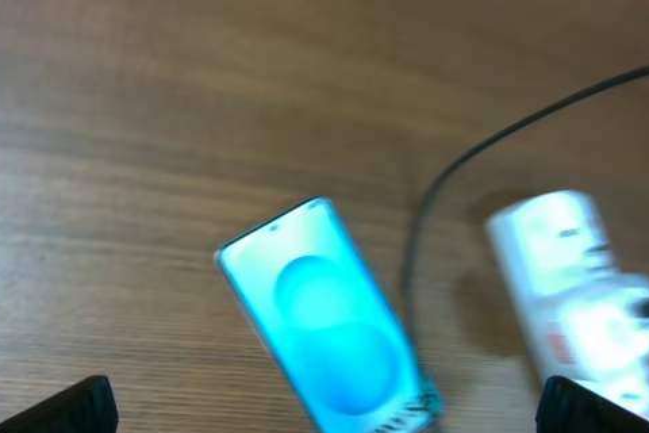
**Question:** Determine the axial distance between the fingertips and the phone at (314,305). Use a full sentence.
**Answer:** The approach depth from the fingertips to the phone at (314,305) is about 136 millimetres.

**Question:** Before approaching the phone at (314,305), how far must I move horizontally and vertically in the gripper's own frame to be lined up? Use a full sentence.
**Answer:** Aligning the claw with the phone at (314,305) in the end effector's frame takes 9 millimetres to the left and 67 millimetres down.

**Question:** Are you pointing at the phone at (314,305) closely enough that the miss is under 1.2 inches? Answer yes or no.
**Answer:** no

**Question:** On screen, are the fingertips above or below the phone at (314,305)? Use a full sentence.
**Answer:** The fingertips appear below the phone at (314,305) in the photo.

